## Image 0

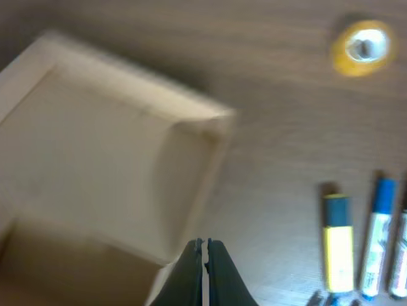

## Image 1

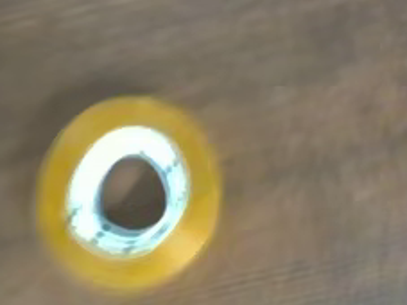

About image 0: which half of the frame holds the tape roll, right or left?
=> right
